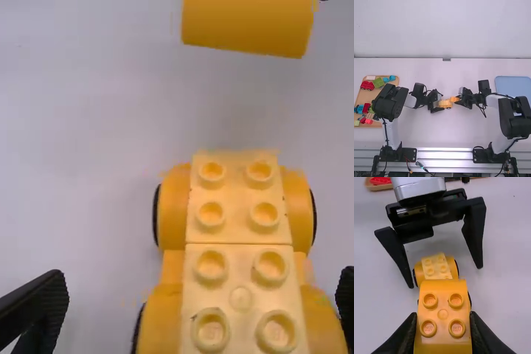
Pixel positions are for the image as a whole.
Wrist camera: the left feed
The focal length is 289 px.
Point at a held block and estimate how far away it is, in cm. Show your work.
Location: (241, 298)
Endpoints: (183, 299), (300, 299)
Span in the image = 300 - 183 = 117 px
Real span ≈ 3.1 cm
Depth = focal length * real span / span in the image = 289 * 3.1 / 117 = 7.7 cm
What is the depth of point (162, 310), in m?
0.08
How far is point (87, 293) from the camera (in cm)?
11.5
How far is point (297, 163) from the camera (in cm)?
15.4
